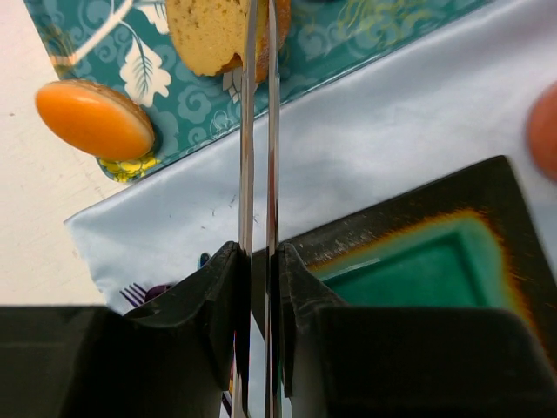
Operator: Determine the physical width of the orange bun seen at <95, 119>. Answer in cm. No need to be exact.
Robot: Around 5 centimeters
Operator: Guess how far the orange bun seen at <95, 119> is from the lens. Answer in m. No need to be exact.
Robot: Around 0.24 meters
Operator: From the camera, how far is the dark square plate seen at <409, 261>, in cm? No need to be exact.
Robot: Around 25 centimeters
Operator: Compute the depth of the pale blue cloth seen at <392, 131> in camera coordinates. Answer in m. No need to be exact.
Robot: Around 0.25 meters
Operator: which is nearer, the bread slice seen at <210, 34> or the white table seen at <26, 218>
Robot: The bread slice
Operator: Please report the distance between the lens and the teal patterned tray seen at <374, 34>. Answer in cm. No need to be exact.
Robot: Around 25 centimeters
